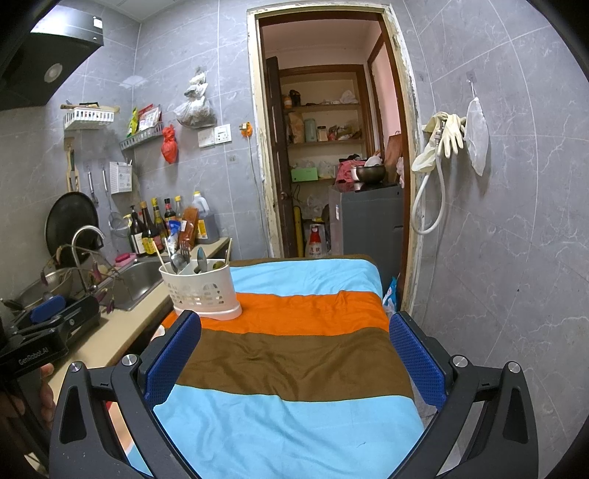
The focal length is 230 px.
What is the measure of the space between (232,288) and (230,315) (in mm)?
63

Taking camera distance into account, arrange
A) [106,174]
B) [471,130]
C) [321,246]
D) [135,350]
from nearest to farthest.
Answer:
1. [135,350]
2. [471,130]
3. [106,174]
4. [321,246]

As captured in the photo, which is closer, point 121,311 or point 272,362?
point 272,362

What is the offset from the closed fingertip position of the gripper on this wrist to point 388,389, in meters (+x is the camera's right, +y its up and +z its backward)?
(0.141, -0.176, -0.136)

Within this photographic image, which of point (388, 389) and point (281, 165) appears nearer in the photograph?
point (388, 389)

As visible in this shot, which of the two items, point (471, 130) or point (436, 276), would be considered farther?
point (436, 276)

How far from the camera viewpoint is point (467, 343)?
25.81 inches

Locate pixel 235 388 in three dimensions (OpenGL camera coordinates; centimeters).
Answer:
(-9.0, -22.4, -29.8)

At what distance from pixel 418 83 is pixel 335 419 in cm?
123.6

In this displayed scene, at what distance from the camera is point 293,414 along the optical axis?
0.814 ft

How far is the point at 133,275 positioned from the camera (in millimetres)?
866

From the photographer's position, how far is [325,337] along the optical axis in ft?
1.329

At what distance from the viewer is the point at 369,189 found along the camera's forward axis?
4.339 ft

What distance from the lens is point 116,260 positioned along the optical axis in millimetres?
868

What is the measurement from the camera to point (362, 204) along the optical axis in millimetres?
1335

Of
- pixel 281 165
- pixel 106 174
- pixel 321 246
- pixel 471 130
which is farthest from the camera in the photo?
pixel 321 246

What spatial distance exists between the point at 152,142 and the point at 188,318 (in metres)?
1.260

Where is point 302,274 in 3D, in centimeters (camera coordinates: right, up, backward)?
(2.9, -7.9, -63.8)

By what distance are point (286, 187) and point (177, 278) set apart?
1.477 meters

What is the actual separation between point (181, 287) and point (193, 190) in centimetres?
73.1

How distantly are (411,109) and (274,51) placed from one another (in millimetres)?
1775

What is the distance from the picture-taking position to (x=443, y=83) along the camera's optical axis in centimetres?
61.4

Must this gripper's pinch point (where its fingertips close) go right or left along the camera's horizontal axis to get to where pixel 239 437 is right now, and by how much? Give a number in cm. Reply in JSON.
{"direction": "left", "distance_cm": 7.0}

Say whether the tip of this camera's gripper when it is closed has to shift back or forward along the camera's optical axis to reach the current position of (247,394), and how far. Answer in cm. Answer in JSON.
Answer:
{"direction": "forward", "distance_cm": 15.7}

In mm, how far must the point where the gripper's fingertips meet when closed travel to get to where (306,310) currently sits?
388

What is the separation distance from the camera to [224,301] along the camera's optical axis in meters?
0.478

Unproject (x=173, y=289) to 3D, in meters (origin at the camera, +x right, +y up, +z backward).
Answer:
(-0.279, -0.102, -0.473)
